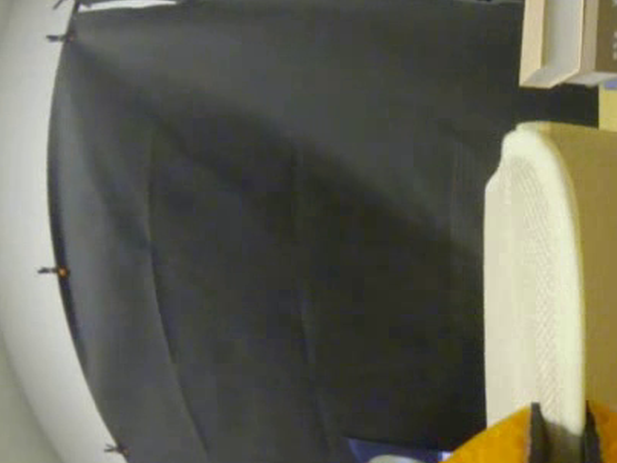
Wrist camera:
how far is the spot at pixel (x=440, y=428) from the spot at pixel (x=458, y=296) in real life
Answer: Roughly 40 cm.
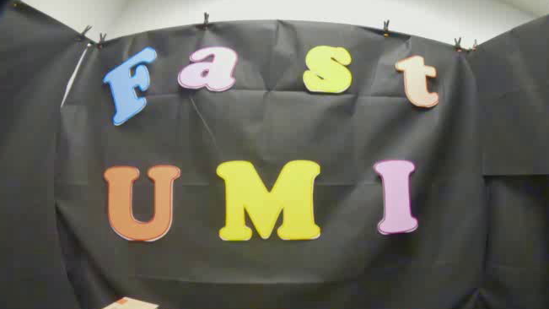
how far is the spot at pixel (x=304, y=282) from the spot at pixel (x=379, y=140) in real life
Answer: Roughly 59 cm.
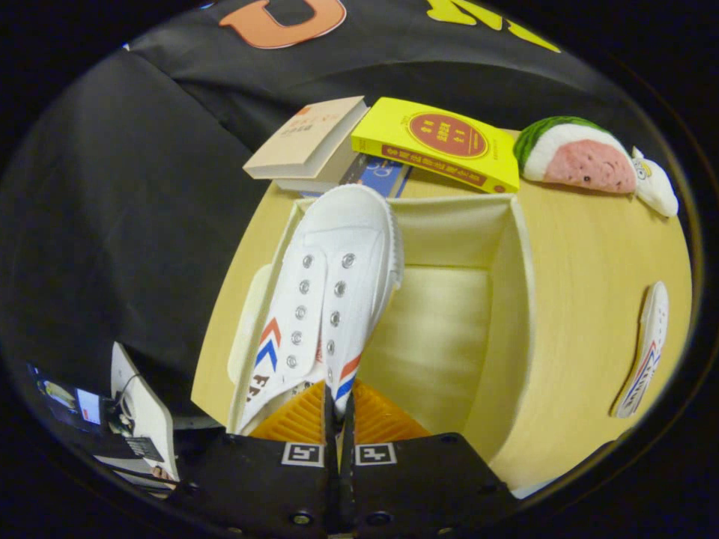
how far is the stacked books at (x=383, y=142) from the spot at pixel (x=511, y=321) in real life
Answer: Roughly 31 cm.
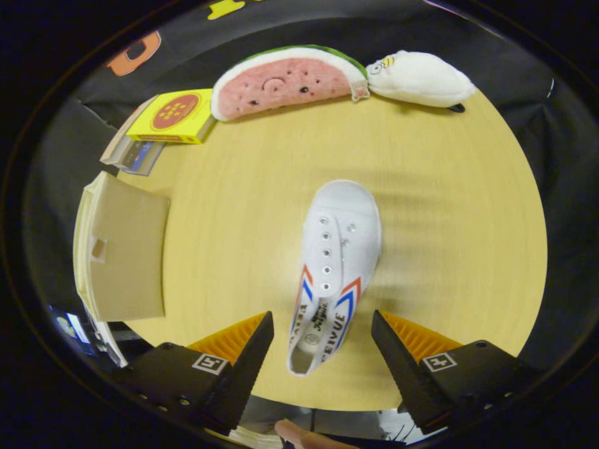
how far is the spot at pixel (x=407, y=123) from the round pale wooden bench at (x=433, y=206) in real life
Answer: Roughly 18 cm.
